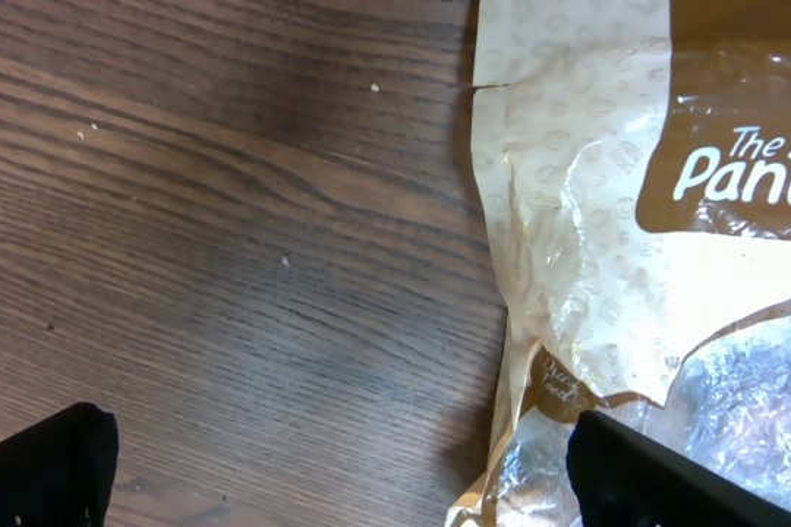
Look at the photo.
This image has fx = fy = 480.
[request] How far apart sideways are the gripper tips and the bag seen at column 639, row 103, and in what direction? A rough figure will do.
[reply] right 7 centimeters
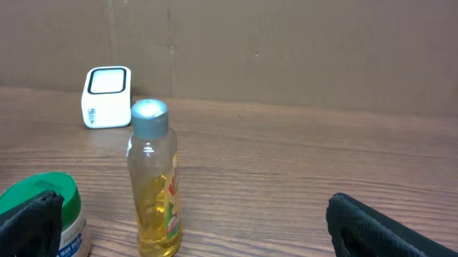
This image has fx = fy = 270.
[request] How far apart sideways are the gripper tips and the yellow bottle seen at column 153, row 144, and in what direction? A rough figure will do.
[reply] left 4 centimeters
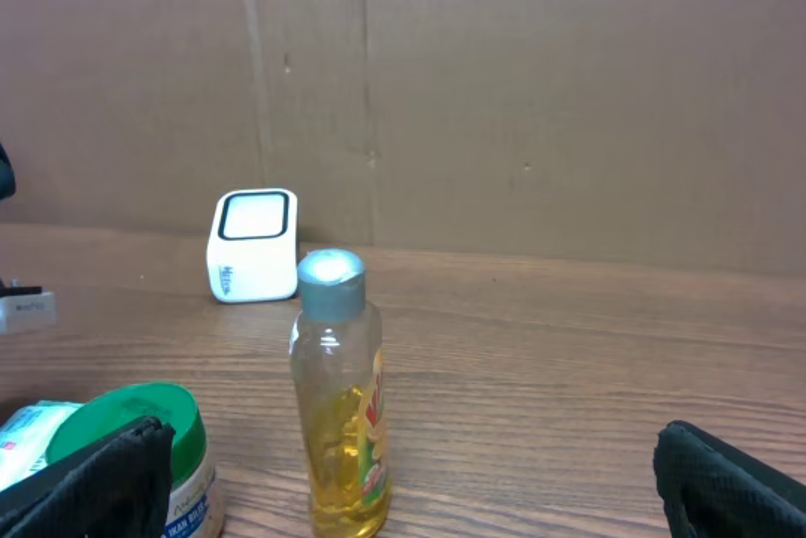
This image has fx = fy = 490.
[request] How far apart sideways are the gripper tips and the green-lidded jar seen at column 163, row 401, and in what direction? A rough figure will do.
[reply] left 14 centimeters
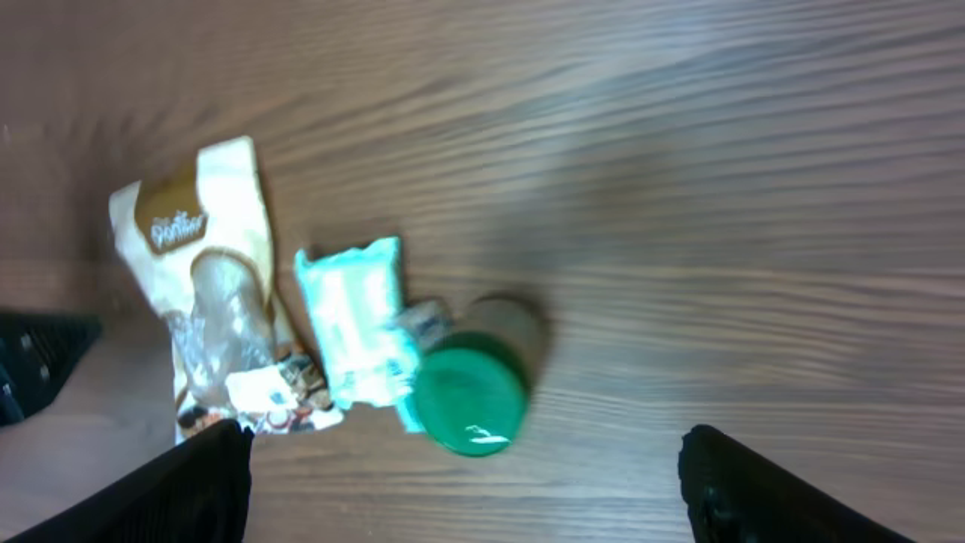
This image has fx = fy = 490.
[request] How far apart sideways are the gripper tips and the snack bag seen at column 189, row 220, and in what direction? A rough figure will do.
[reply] left 22 centimeters
